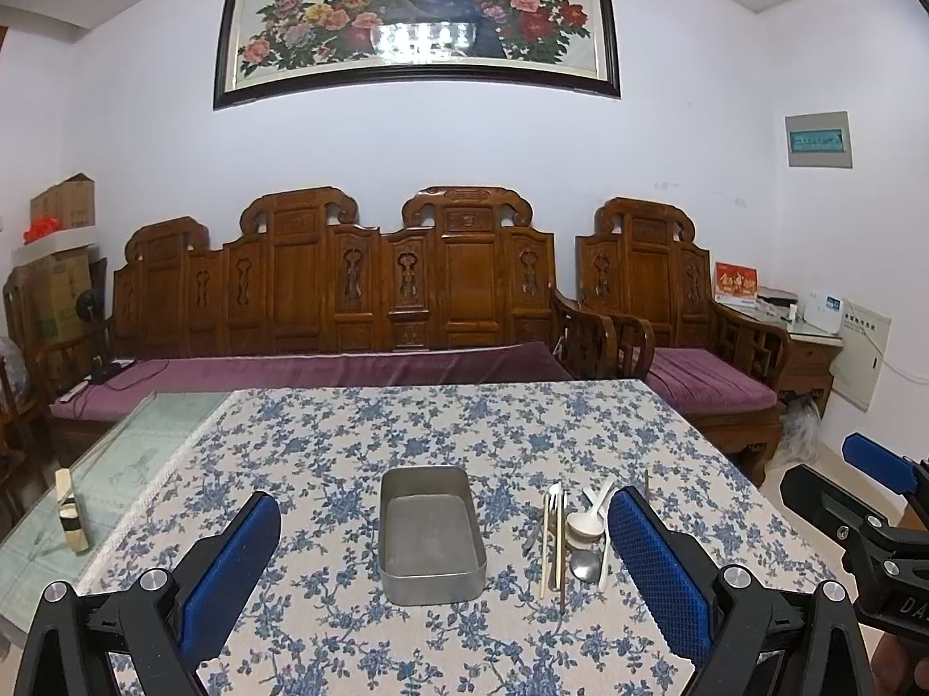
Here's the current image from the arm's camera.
Give me the width of the empty grey metal tray, please. Give it in cm. Digits only. Answer: 13.5
Report the point-to-point distance between the blue floral cloth located at (445,689) and the white spoon located at (587,521). Give it in cm. Digits only. Answer: 30.1
Do you think the blue floral cloth or the empty grey metal tray is closer to the camera? Answer: blue floral cloth
Which one is closer up, the white spoon located at (587,521) or the armchair? Answer: white spoon
From the camera, how far is the metal spoon located at (587,567), in cm? Digits only. Answer: 44.8
